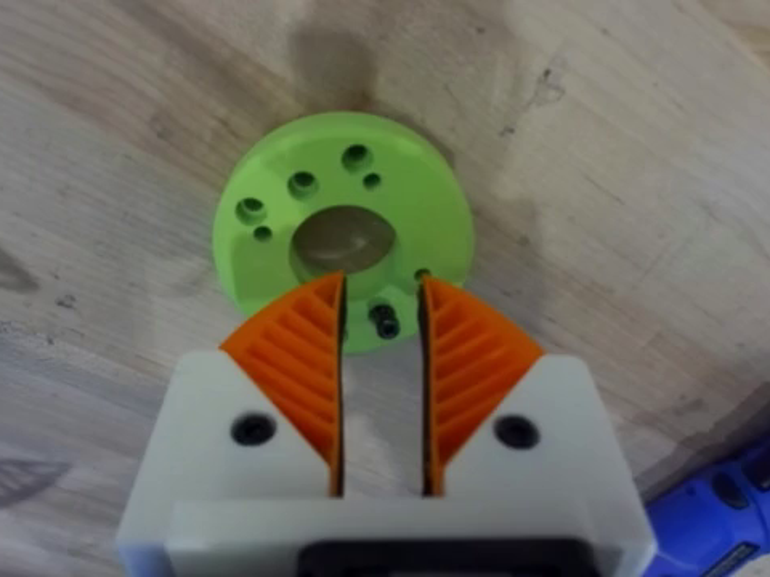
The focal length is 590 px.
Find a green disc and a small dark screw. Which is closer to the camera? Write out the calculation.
Green disc: at (331, 194), depth ≈ 18.4 cm
Small dark screw: at (385, 321), depth ≈ 22.1 cm
Depths: 18.4 < 22.1
Closer to the camera: green disc
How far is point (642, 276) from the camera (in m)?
0.23
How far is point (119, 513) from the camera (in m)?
0.29
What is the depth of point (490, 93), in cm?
19.1
